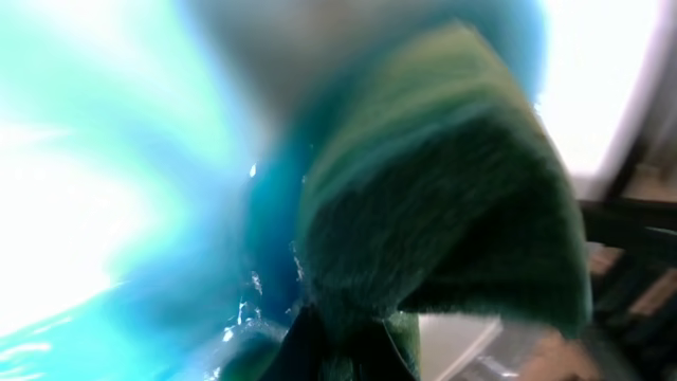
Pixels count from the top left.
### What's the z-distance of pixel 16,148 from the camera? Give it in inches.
About 2.2 inches

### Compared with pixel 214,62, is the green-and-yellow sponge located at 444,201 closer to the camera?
No

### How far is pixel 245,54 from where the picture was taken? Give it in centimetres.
About 6.5 centimetres

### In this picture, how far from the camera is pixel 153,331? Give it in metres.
About 0.092 metres

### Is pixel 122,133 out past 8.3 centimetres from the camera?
No

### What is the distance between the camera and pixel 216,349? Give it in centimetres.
About 10.3 centimetres

